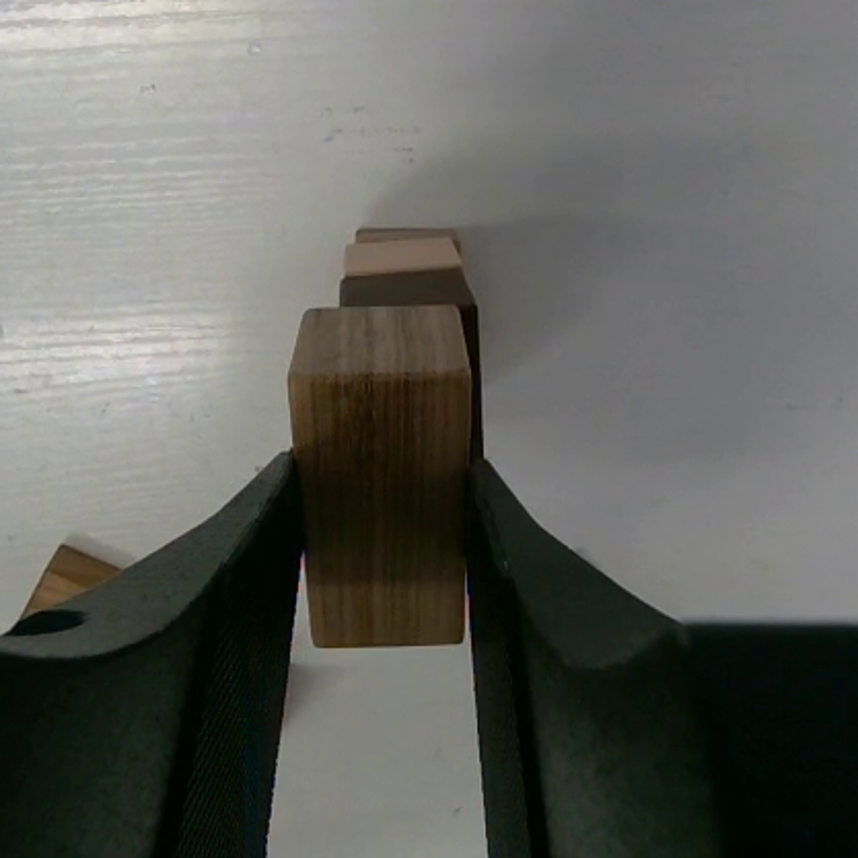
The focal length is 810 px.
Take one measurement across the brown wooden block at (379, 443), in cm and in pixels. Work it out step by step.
Physical span: about 6.6 cm
Edges: (379, 307), (379, 647)
Apparent span = 647 - 307 = 340 px
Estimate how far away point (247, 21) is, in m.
0.215
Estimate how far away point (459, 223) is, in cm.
23.9
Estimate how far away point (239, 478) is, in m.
0.268
